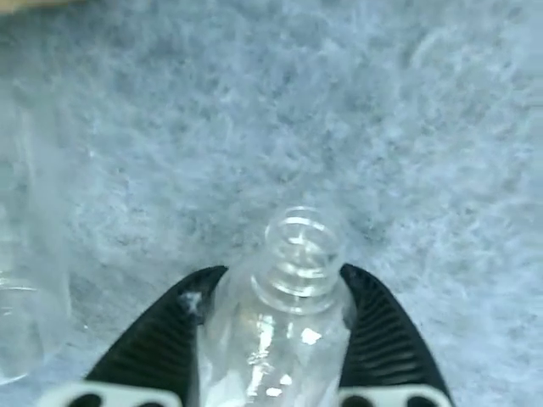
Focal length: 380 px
**Is the surface at x=333, y=70 further back in the scene than the surface at x=221, y=231? (yes/no)**
No

**Which has the lower depth value, the surface at x=27, y=298 or the surface at x=129, y=62?**
surface at x=129, y=62

**What's the depth of the surface at x=447, y=329 in this frame, in centimeters? A rough figure will do.**
13

